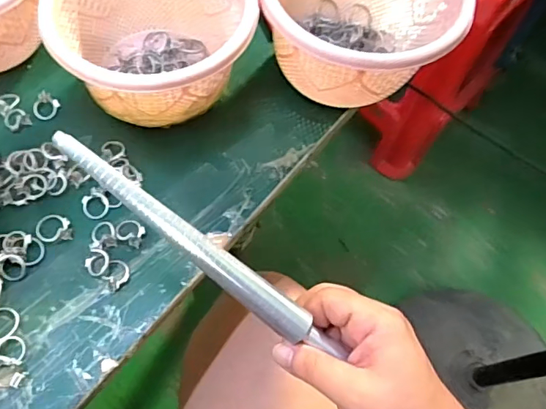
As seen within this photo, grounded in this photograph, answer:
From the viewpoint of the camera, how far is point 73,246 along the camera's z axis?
336mm

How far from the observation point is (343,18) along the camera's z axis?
446mm

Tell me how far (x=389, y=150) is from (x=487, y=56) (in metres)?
0.29

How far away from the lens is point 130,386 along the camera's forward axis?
0.93m

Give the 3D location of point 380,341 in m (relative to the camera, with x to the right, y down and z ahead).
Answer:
(0.060, 0.077, 0.284)

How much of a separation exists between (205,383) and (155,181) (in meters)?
0.22

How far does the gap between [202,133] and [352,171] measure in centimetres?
83.0

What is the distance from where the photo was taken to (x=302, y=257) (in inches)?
45.92

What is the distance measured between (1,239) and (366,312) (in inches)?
9.88

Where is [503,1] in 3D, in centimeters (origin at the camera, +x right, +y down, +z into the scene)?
(39.3, -35.2, 90.1)

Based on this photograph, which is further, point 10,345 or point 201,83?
point 201,83

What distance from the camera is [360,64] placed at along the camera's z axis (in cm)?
34.6

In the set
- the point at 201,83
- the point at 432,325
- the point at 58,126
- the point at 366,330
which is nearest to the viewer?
the point at 366,330

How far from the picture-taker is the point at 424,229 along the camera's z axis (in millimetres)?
1174

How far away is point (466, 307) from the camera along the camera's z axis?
1.10m

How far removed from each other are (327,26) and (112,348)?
317mm

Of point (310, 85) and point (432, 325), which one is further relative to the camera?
point (432, 325)

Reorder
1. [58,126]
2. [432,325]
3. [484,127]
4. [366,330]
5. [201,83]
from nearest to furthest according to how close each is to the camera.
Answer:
[366,330]
[201,83]
[58,126]
[432,325]
[484,127]

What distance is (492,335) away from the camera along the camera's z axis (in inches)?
42.16

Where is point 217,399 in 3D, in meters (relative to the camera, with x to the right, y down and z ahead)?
(-0.053, 0.184, 0.456)

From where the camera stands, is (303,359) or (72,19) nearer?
(303,359)

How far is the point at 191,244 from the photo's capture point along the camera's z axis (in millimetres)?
270

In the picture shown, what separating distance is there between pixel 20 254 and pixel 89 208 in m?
0.06
